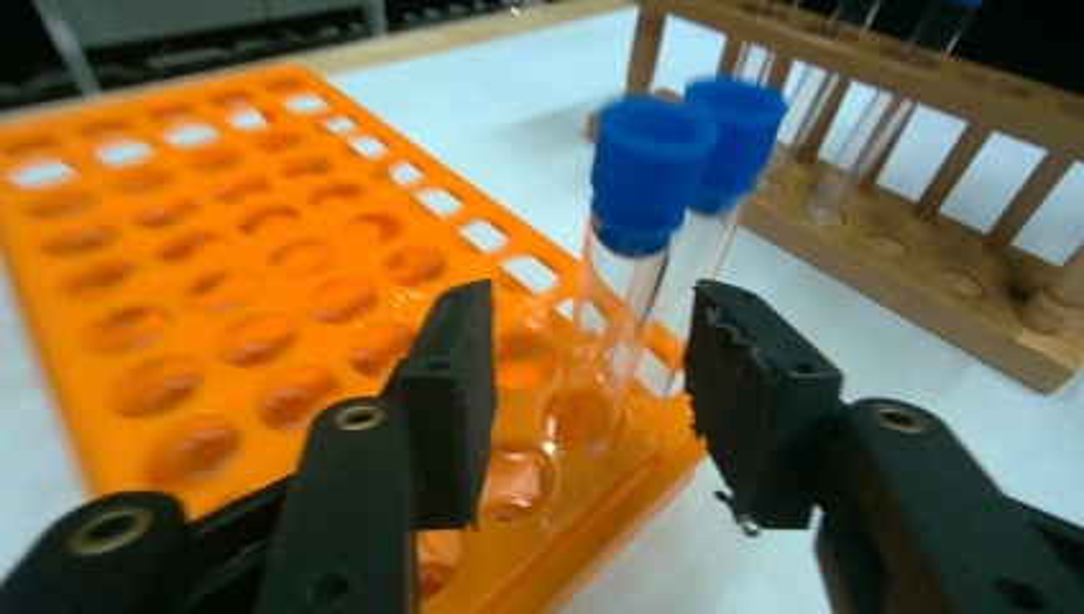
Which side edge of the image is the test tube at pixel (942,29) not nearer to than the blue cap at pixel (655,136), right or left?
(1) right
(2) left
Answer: (2) left
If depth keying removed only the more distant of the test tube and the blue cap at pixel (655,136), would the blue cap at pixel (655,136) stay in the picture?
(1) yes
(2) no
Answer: (1) yes
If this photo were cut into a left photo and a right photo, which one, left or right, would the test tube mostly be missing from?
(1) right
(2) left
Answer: (2) left
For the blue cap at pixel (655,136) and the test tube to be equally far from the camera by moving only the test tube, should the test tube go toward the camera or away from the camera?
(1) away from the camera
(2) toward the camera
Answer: (2) toward the camera
